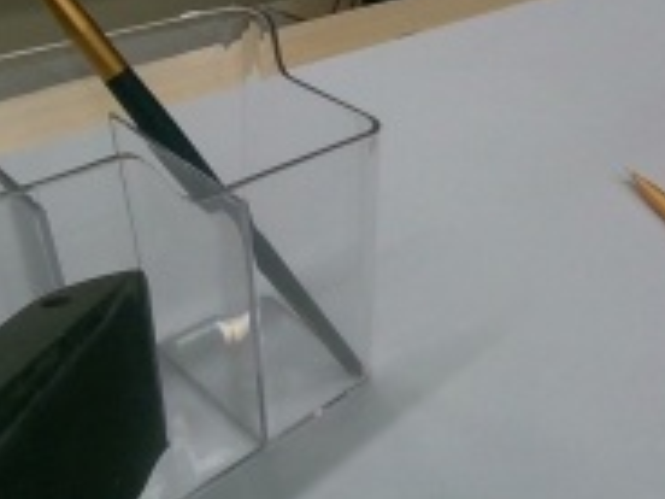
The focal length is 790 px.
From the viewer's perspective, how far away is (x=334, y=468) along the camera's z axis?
0.211m

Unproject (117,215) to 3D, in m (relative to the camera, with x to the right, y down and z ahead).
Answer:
(-0.039, -0.006, 0.150)

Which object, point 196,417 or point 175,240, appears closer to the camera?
point 175,240

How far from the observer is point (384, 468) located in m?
0.211

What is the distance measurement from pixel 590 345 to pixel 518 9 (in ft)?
1.123

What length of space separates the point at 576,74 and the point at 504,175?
13.5 centimetres

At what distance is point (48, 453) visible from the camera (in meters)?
0.071

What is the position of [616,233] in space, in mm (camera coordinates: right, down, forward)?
(114, -7, 302)

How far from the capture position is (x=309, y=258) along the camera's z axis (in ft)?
0.631

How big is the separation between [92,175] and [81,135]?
2.85 inches

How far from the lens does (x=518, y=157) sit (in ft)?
1.154

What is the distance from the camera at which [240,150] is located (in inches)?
9.28

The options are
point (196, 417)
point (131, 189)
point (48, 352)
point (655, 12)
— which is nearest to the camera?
point (48, 352)

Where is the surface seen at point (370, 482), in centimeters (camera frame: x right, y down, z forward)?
(1.0, 6.1, 20.7)

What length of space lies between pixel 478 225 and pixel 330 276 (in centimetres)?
11.9

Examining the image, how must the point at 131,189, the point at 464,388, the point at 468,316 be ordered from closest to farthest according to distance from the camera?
the point at 131,189
the point at 464,388
the point at 468,316

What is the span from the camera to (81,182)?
14.3 cm

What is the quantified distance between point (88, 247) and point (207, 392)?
0.053 m

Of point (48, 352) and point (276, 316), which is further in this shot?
point (276, 316)

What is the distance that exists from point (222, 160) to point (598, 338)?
0.133m

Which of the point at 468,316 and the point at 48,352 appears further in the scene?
the point at 468,316

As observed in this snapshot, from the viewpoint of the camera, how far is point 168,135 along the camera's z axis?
199 mm

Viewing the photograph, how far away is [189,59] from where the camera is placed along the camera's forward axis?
0.717 ft
